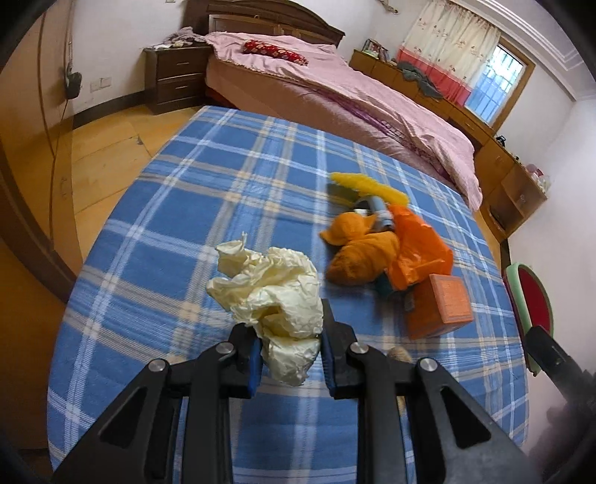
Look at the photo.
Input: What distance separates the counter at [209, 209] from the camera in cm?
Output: 19.0
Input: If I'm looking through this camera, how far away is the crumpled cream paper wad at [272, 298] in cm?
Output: 8.1
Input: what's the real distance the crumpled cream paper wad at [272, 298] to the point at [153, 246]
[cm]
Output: 12.6
